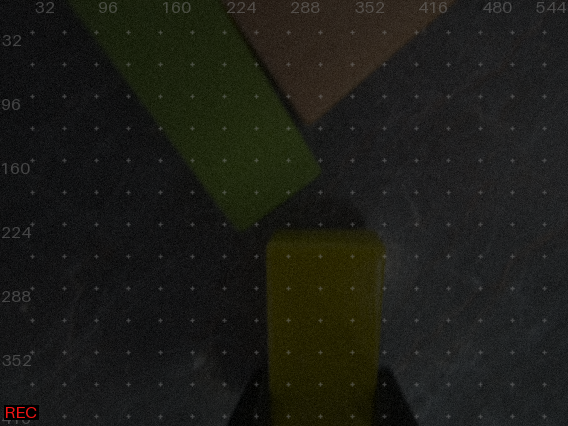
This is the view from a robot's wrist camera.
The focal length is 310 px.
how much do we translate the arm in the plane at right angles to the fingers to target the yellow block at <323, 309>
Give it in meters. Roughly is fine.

right: 0.00 meters, up: 0.03 meters

